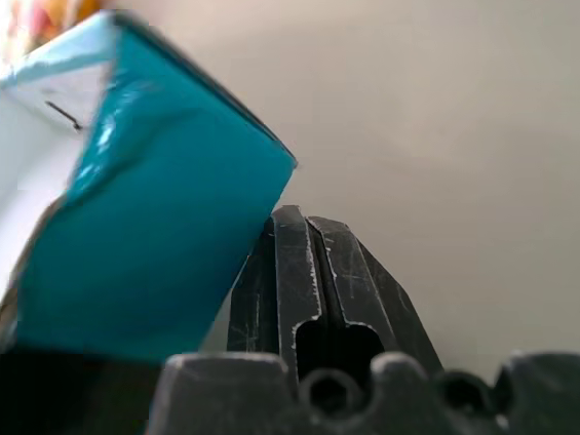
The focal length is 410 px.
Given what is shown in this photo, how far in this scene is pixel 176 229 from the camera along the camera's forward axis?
0.07 m

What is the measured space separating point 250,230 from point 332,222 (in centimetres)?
1.8

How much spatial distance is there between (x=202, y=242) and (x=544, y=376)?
0.05 metres

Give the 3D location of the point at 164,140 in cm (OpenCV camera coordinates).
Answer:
(-1.9, -1.2, 6.1)

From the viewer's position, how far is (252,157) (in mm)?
72

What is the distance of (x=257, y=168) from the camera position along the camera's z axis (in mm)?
73

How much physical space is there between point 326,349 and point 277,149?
37mm

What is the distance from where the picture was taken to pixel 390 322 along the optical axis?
0.06 m

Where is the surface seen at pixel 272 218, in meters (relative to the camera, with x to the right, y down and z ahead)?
(-0.004, 0.000, 0.084)

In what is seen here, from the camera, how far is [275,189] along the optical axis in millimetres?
77

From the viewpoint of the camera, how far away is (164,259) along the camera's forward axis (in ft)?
0.21

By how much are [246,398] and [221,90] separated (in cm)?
4.9

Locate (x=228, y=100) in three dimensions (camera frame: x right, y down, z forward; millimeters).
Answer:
(-11, -20, 70)

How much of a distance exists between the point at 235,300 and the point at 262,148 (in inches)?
1.09

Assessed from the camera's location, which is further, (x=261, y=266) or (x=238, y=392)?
(x=261, y=266)

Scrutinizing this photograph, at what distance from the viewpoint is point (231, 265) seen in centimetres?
7.5

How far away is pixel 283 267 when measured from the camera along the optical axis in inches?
2.64

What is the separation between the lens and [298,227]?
0.08 m

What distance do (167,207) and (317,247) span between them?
1.11 inches
